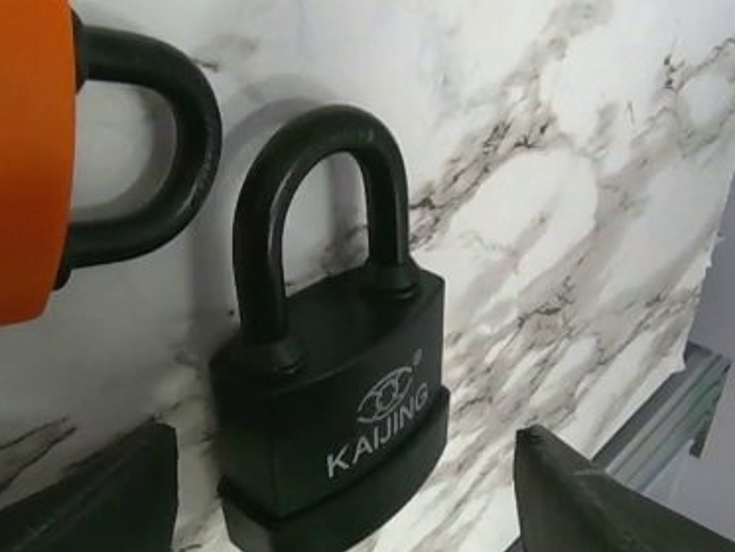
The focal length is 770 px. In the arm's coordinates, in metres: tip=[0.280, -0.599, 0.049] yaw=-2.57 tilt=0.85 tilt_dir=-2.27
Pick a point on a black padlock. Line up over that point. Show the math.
Black padlock: at (330, 393)
Going straight down, the gripper lands at: (344, 439)
Error right in the picture ≈ -0.001 m
Error up in the picture ≈ 0.013 m
Picture right, in the arm's axes = (cos(yaw), sin(yaw)) = (cos(-2.57), sin(-2.57)) = (-0.841, -0.541)
Picture up, in the arm's axes = (-sin(yaw), cos(yaw)) = (0.541, -0.841)
Move = error right × picture right + error up × picture up = -0.001 × (-0.841, -0.541) + 0.013 × (0.541, -0.841) = (0.008, -0.010) m
New position = tip + move = (0.280, -0.599) + (0.008, -0.010) = (0.288, -0.609) m
Distance to move = √(0.008² + (-0.010)²) = 0.013 m
Already lined up (within 0.02 m)? 0.013 < 0.02, so yes
